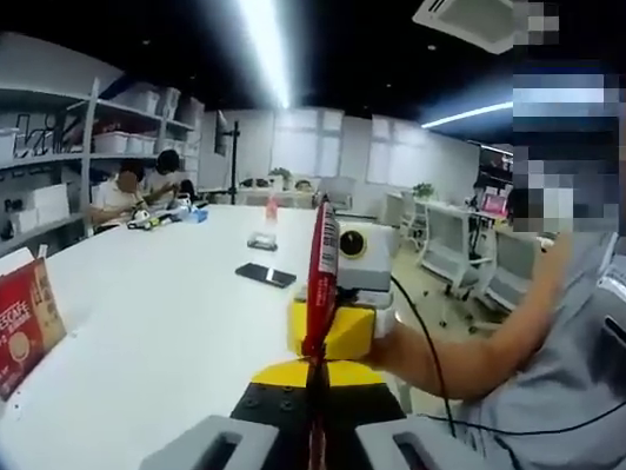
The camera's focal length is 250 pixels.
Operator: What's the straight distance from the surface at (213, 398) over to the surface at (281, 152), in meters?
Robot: 5.23 m
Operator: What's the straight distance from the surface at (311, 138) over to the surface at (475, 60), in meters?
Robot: 3.70 m
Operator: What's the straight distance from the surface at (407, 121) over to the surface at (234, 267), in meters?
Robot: 5.42 m
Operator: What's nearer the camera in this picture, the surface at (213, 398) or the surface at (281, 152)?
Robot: The surface at (213, 398)
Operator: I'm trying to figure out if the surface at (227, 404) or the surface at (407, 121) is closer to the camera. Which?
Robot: The surface at (227, 404)
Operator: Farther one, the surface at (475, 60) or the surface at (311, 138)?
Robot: The surface at (311, 138)
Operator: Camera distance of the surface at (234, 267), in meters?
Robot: 0.72 m
